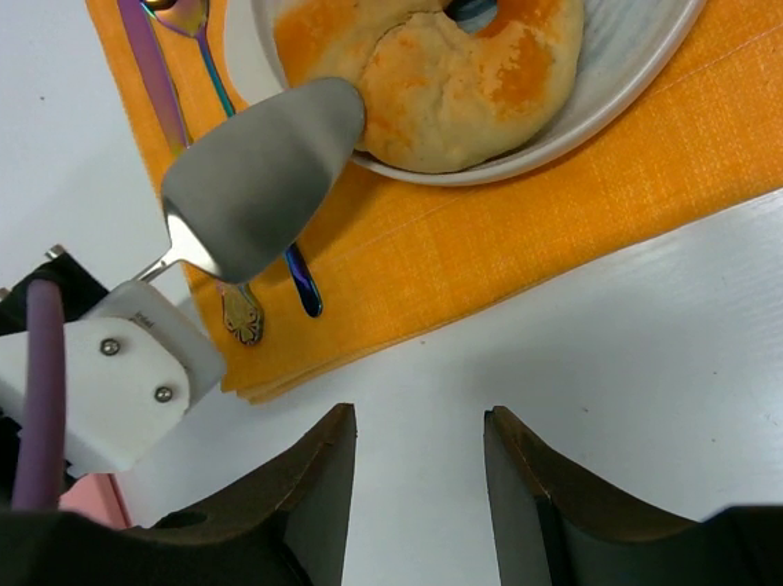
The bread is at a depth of 18.2 centimeters.
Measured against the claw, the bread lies right.
